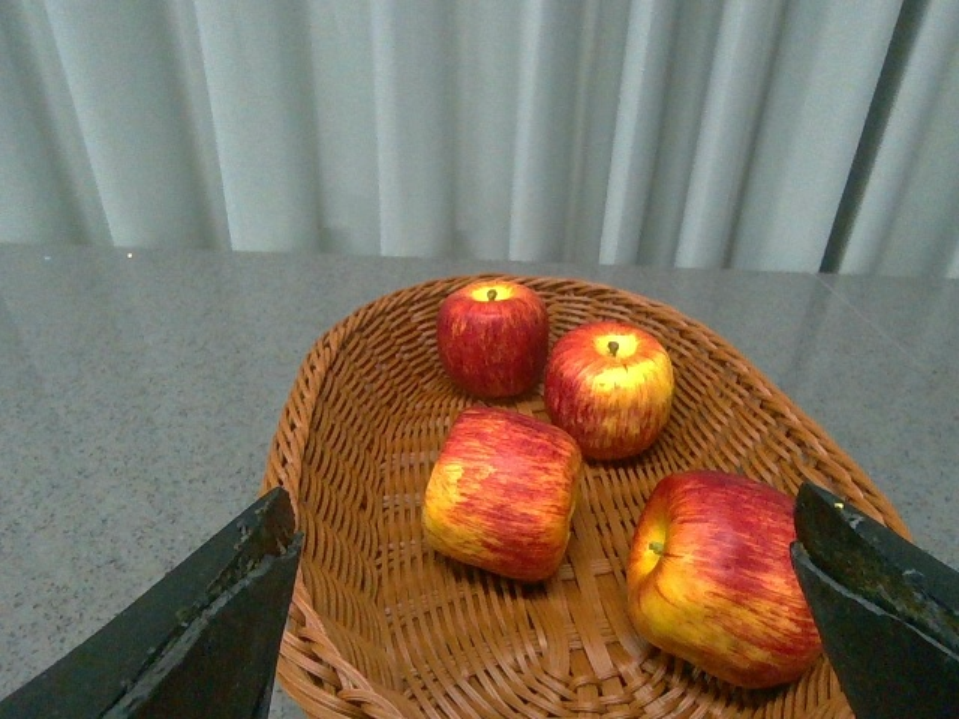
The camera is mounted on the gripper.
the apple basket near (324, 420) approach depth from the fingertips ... 0.166 m.
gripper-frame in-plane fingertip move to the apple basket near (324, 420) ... 0.085 m to the left; 0.101 m down.
